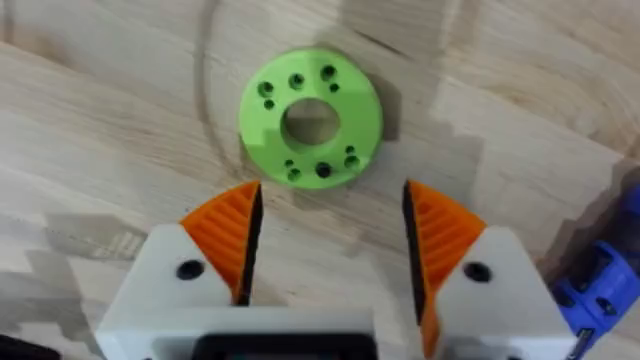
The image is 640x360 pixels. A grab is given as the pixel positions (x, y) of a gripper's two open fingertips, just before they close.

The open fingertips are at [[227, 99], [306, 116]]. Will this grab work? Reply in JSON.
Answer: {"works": true}

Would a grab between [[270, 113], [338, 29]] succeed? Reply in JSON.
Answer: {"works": false, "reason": "finger_hits_object"}

